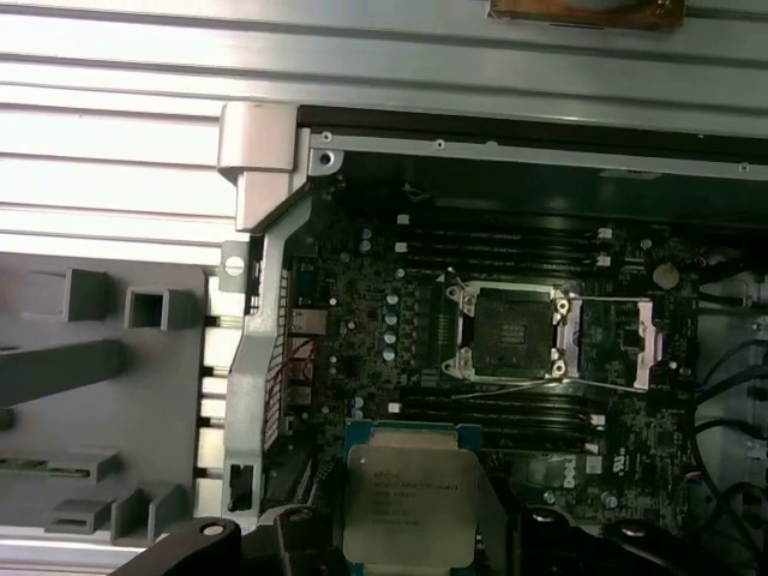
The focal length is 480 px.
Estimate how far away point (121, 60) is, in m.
0.377
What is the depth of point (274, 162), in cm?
20.6
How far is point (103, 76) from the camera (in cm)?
37.7
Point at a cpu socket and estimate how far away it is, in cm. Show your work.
Pixel: (516, 329)
Edge pixels: (457, 330), (578, 336)
Apparent size = √((578 − 457)² + (336 − 330)²) = 121 px
Real size ≈ 8.9 cm
Distance from the camera = focal length × real size / apparent size = 480 × 8.9 / 121 = 35.3 cm
